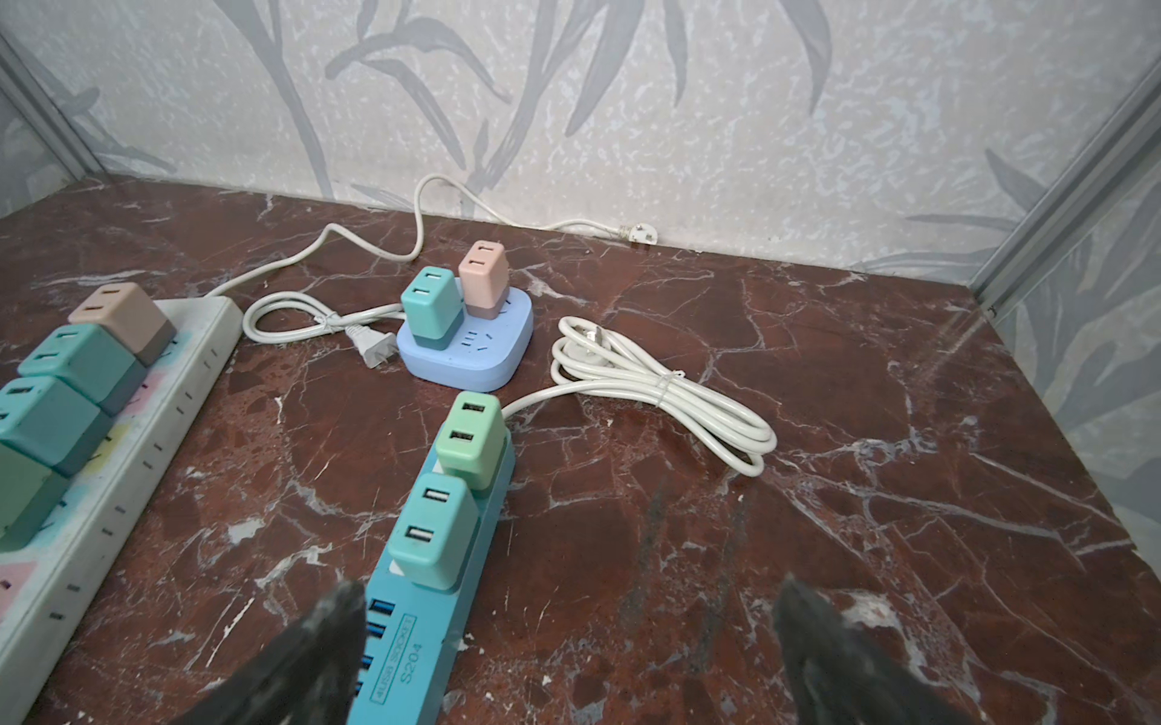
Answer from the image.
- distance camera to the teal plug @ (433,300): 0.292m
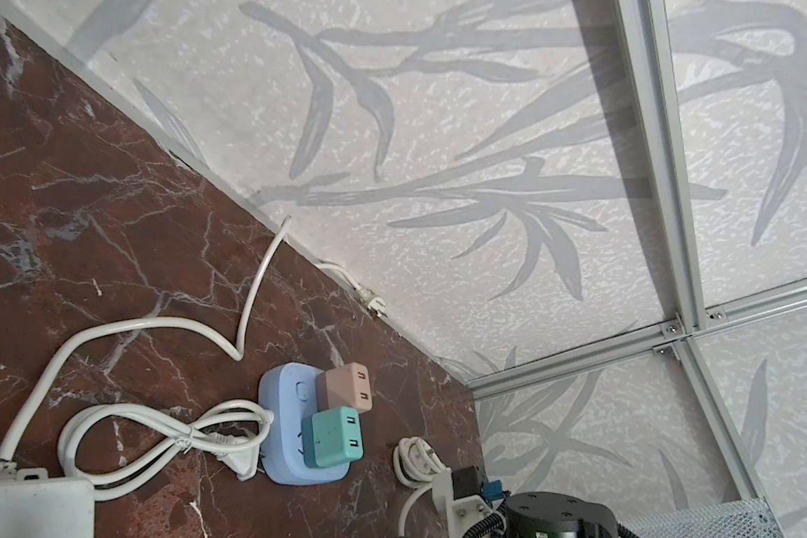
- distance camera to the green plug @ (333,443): 0.392m
